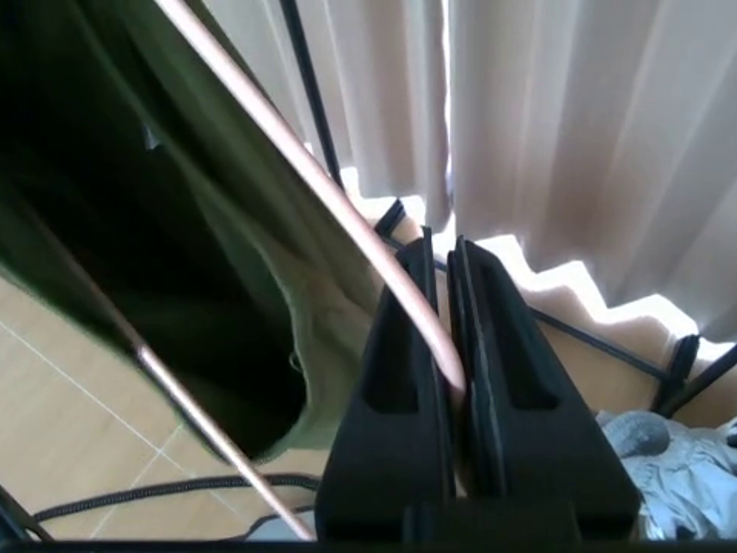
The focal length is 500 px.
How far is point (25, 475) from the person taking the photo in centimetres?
115.3

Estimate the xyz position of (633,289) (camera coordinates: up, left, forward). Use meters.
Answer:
(-0.027, -0.558, 1.021)

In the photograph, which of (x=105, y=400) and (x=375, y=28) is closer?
(x=375, y=28)

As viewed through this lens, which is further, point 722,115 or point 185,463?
point 185,463

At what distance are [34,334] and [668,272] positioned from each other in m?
1.48

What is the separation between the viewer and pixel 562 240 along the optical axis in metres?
1.05

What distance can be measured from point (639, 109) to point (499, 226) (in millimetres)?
448

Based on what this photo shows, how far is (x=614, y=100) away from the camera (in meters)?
0.71

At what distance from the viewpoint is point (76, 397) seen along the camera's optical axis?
3.987 feet

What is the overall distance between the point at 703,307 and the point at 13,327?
5.280ft

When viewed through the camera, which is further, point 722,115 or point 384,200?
point 384,200

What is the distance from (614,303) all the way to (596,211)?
0.726 feet

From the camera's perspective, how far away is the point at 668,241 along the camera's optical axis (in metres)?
0.91

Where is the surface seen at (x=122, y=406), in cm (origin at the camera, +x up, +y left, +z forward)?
(-29.2, 55.0, 118.1)

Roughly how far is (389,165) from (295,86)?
0.25m

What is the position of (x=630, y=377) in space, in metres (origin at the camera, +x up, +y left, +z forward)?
(-0.202, -0.528, 0.978)

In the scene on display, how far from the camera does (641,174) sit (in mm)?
815

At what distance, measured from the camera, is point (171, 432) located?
1.13 meters

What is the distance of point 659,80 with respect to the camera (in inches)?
25.81

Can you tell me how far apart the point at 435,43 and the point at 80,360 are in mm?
1079

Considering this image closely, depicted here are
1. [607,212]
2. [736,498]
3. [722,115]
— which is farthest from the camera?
[607,212]

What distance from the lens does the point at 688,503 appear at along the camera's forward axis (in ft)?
1.57

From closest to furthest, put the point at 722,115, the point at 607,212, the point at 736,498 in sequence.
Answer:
the point at 736,498
the point at 722,115
the point at 607,212
